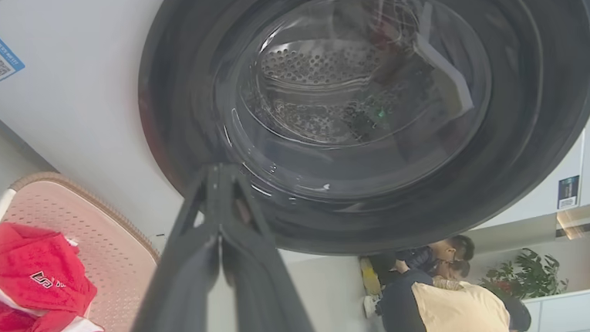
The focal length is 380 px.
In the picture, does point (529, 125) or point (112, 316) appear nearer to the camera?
point (529, 125)

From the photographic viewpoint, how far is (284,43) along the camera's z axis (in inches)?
16.81

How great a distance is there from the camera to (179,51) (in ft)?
1.221

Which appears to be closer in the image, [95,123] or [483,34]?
[483,34]

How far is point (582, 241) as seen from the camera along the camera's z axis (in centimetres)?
424.6

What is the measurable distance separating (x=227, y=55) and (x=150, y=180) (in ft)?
0.852

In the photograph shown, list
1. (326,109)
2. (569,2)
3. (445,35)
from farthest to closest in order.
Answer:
(326,109), (445,35), (569,2)

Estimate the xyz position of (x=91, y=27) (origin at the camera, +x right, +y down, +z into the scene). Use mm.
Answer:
(-222, -153, 379)

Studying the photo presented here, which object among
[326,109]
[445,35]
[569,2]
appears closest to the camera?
[569,2]

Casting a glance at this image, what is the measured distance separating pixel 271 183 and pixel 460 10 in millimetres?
289

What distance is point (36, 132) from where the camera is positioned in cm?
49.3

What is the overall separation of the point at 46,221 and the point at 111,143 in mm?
141

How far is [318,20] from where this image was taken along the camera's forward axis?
1.332 feet

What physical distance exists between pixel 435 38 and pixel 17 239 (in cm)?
55.9

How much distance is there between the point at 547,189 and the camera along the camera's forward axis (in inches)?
21.37

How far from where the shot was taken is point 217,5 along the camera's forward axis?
0.346 meters

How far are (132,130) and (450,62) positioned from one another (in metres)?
0.389

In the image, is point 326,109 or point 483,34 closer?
point 483,34

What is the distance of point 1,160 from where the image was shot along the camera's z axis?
490 mm

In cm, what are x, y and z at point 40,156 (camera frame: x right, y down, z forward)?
(-41.4, -1.4, 55.7)

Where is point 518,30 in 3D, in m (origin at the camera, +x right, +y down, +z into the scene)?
(0.197, -0.121, 0.366)

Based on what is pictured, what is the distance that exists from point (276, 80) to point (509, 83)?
0.241m

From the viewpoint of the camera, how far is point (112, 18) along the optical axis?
1.224 ft
